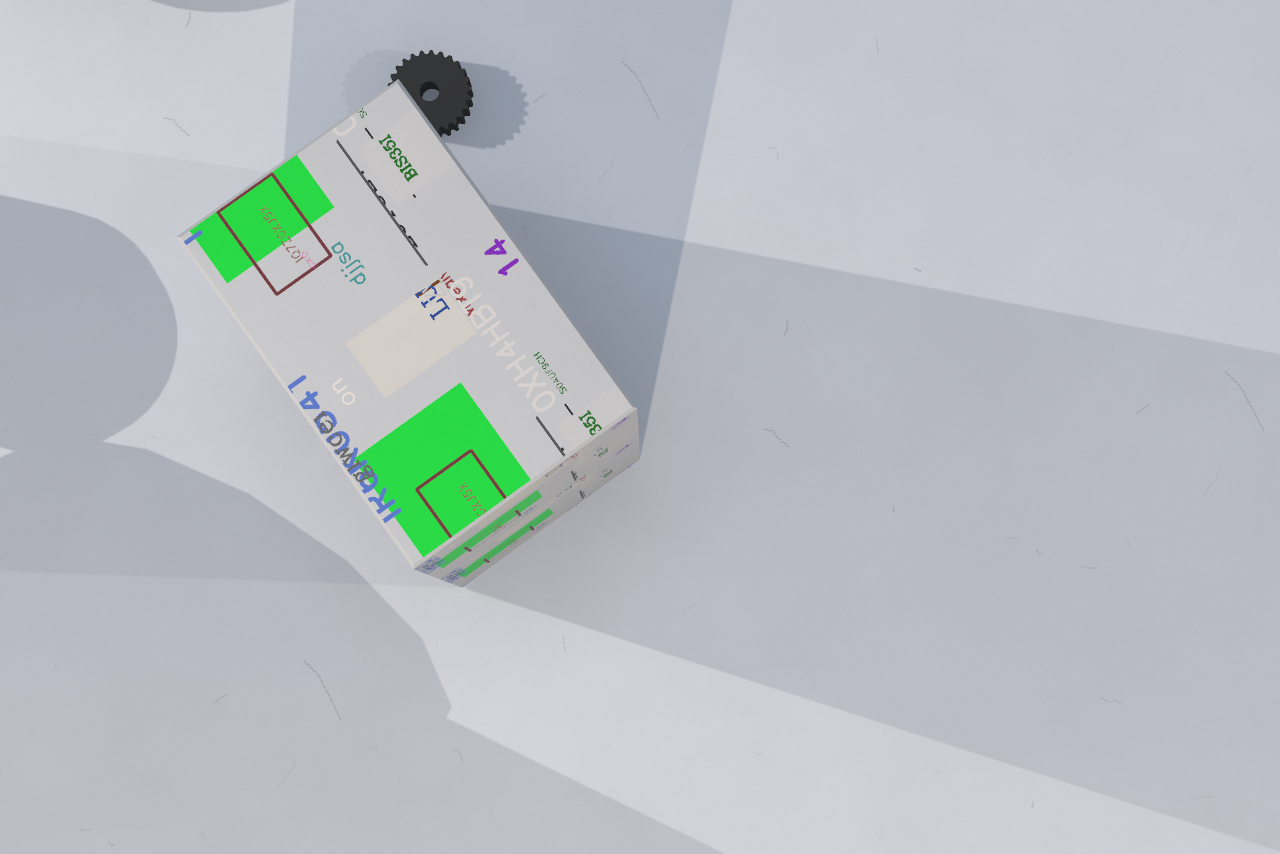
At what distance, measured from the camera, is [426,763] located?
0.766 metres

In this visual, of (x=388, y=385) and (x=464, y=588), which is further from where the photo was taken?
(x=464, y=588)

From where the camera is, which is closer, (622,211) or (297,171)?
(297,171)

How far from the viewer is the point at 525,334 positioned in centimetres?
61.6

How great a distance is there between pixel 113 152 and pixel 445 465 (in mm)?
215

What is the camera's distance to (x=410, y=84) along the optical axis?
772 mm

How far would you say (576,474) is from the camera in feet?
2.207

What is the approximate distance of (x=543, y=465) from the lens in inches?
24.16

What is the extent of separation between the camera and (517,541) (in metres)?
0.748

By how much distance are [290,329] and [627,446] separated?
4.50 inches

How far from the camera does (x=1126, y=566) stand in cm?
77.0

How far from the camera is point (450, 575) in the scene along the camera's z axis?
0.701 m

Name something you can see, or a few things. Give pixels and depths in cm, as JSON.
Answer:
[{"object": "gear", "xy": [440, 80], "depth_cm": 77.2}]

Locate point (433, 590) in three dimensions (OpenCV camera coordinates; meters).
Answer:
(-0.057, 0.045, 0.770)

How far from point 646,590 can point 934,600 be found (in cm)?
8.0

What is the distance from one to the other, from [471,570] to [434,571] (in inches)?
3.05

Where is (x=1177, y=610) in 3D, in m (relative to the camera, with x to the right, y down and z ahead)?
(0.149, 0.051, 0.769)
